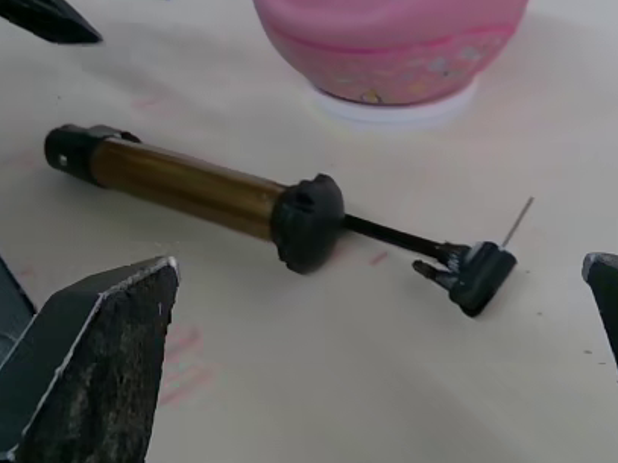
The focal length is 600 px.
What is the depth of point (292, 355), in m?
0.237
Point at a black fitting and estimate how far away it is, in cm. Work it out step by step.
Position in the image: (310, 210)
Edges: (295, 185), (324, 262)
Span in the image = sqrt((324 - 295)^2 + (262 - 185)^2) = 82 px
True span: about 3.7 cm
Distance from the camera = focal length * true span / span in the image = 600 * 3.7 / 82 = 27.1 cm
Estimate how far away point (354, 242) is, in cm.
28.5
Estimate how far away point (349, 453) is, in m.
0.203
